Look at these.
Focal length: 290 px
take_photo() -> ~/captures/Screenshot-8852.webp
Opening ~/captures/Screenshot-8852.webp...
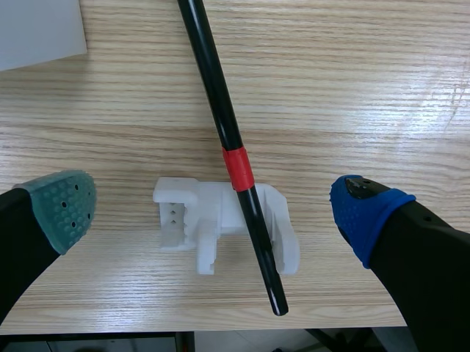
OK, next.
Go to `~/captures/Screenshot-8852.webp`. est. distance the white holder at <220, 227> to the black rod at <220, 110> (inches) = 2.9
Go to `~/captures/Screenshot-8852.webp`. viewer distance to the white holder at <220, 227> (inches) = 7.2
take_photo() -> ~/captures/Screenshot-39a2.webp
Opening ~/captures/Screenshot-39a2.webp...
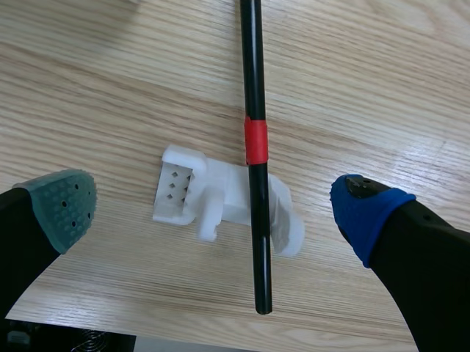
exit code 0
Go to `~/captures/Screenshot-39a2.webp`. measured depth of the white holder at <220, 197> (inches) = 6.2
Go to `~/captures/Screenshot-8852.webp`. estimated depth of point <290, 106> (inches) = 7.0
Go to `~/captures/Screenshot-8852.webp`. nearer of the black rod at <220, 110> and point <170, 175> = black rod at <220, 110>
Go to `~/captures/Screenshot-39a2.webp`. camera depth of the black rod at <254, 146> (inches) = 6.5
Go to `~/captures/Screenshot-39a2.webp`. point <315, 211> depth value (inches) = 8.6
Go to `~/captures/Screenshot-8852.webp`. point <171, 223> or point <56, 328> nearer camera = point <171, 223>
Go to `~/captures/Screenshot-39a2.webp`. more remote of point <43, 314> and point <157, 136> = point <43, 314>
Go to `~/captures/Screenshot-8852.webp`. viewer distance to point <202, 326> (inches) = 10.7
